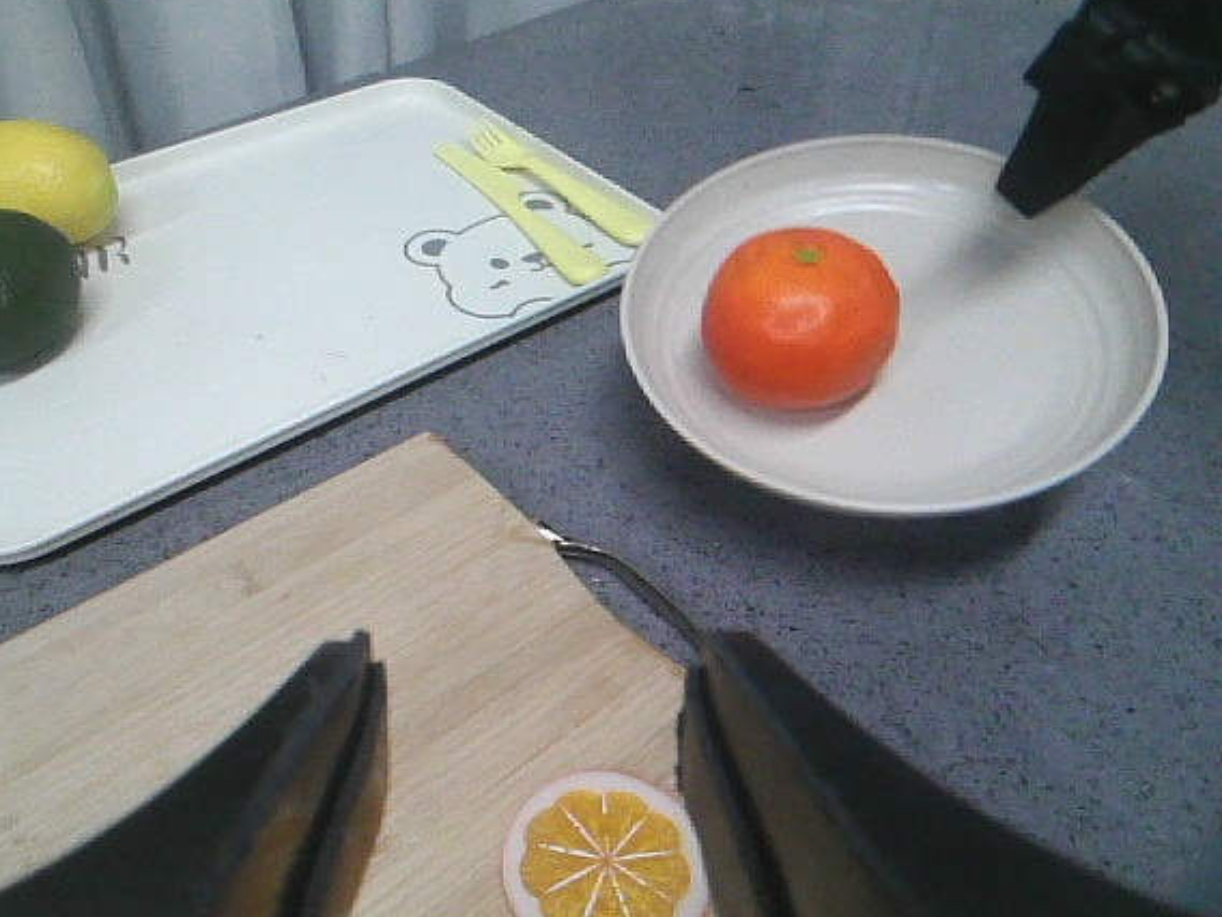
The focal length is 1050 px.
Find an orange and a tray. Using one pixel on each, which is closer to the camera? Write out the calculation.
Orange: at (799, 317), depth ≈ 39.6 cm
Tray: at (276, 291), depth ≈ 53.6 cm
Compare the depths: 39.6 < 53.6
Answer: orange
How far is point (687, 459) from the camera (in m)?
0.447
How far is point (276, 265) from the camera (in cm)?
55.2
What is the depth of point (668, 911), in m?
0.290
